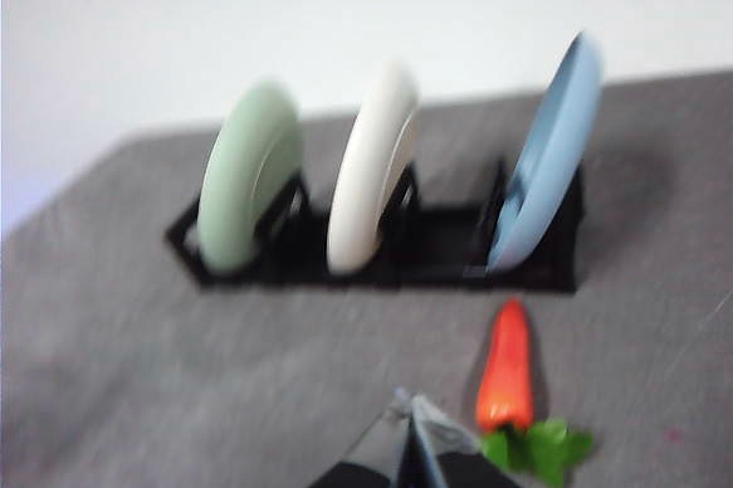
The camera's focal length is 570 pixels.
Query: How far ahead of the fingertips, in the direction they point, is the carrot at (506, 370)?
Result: 24.1 cm
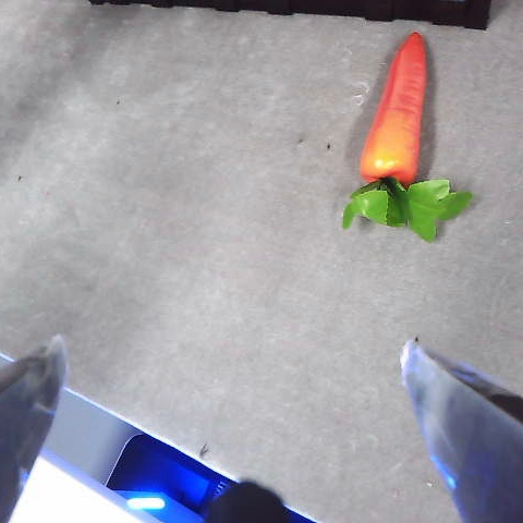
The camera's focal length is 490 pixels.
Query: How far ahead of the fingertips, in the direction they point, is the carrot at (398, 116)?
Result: 24.7 cm
